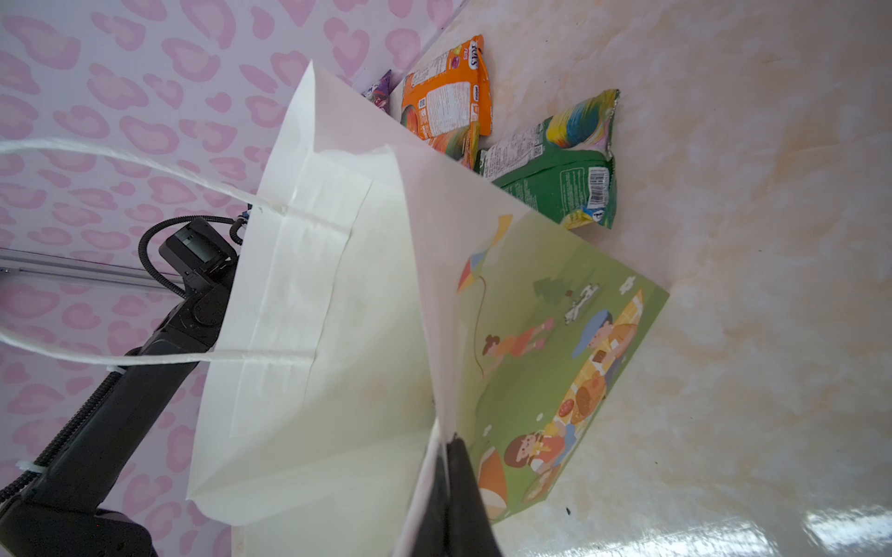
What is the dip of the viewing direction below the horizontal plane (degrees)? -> About 53°.
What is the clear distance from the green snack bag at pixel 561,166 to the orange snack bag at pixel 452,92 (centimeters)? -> About 4.0 centimeters.
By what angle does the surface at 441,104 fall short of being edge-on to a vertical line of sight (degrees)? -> About 66°.
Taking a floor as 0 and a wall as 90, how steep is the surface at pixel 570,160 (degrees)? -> About 14°.
